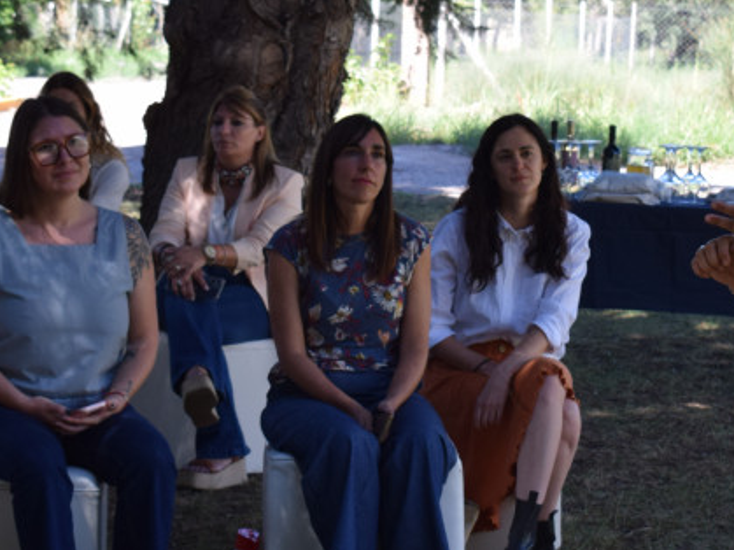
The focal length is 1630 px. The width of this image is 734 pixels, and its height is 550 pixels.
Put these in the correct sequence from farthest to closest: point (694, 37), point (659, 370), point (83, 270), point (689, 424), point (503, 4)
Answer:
point (503, 4), point (694, 37), point (659, 370), point (689, 424), point (83, 270)

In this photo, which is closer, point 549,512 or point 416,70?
point 549,512

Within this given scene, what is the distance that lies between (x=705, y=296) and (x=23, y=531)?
154 inches

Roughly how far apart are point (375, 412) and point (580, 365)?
386 cm

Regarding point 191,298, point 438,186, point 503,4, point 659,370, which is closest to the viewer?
point 191,298

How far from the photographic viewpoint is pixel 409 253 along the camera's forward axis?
448cm

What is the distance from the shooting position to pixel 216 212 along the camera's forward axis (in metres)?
5.71

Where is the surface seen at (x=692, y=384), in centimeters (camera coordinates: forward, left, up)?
(747, -151, -51)

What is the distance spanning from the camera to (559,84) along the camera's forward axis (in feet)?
69.5

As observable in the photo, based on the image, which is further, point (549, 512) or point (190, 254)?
point (190, 254)

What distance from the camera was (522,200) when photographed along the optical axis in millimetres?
4760

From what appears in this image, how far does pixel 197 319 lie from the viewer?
212 inches

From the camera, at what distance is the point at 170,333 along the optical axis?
5369 mm

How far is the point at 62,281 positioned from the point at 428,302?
0.99m

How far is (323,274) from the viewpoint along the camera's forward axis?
14.6 ft

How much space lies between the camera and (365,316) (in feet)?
14.5

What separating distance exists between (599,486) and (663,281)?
5.23ft

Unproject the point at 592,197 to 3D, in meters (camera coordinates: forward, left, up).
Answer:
(7.13, -1.00, 0.34)

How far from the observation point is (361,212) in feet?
14.8

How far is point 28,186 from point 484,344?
137 centimetres

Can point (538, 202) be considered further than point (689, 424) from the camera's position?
No

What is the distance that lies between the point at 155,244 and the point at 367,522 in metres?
1.90

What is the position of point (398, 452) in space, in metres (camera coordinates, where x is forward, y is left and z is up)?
(4.13, -0.08, -0.45)
